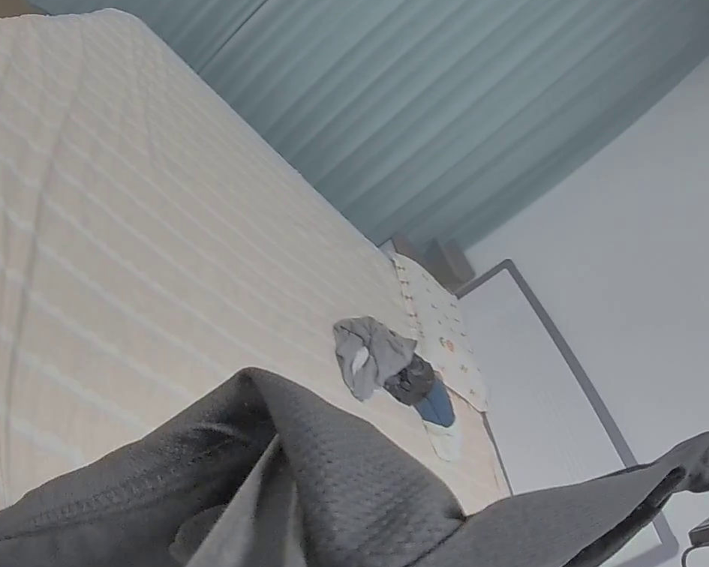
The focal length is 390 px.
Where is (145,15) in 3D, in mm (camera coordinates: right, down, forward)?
(-914, -1160, 1310)

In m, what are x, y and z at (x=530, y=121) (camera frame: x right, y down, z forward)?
(0.922, -0.808, 1.810)

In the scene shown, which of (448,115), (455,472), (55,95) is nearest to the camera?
(55,95)

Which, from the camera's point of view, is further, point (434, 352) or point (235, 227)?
point (434, 352)

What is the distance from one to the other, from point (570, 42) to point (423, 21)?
77.7 centimetres

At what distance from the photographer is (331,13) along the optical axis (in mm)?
1418

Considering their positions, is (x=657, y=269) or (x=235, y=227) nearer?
(x=235, y=227)

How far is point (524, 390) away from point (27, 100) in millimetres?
1781

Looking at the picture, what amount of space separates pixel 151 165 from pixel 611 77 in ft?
7.25

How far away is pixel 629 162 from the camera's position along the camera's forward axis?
1749 mm

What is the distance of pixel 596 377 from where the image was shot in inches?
52.69

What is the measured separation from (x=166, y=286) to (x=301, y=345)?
34.2cm

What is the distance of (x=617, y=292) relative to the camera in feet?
4.79

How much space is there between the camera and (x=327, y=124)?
5.683ft

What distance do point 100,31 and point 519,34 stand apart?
5.713 ft

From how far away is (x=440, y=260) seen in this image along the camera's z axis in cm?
219.0

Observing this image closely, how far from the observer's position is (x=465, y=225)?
217.0 cm

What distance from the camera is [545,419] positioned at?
1373mm

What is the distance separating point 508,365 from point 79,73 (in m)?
1.79

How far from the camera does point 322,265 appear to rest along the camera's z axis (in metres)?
1.20

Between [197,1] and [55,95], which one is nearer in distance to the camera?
[55,95]

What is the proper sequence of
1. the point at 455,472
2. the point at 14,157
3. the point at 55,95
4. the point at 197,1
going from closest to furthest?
the point at 14,157 < the point at 55,95 < the point at 455,472 < the point at 197,1

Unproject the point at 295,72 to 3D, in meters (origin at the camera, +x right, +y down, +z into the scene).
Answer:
(-0.259, -0.941, 1.564)
